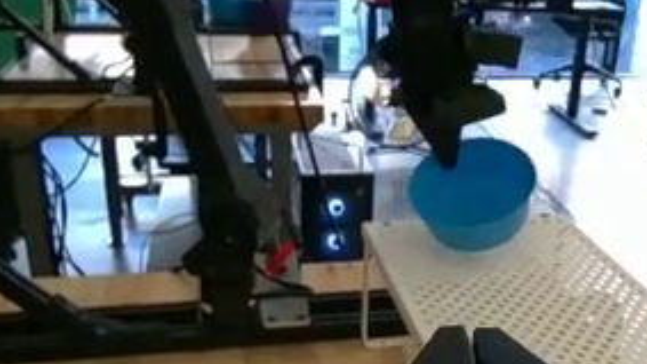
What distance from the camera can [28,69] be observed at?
1972 mm

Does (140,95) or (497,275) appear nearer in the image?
(497,275)

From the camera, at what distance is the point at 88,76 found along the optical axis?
189.6cm

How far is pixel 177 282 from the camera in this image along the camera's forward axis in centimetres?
92.3

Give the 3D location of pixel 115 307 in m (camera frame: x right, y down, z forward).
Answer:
(-0.222, 0.137, 0.832)

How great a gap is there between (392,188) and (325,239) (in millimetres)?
1214

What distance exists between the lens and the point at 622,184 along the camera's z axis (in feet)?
12.533

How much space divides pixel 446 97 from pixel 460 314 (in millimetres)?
189

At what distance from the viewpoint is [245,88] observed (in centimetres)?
187.4

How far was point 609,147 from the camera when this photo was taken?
174.77 inches

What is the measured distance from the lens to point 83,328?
75.7 cm

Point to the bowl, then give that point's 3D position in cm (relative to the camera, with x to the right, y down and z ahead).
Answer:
(474,195), at (15.2, 1.4, 73.2)

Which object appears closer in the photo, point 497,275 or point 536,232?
point 497,275

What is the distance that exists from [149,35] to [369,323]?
36.1 centimetres

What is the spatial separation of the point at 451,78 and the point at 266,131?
116.5 cm

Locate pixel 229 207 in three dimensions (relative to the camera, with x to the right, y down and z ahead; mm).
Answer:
(-89, 25, 746)

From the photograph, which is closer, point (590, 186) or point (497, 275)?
point (497, 275)

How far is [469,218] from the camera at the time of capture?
72.4cm
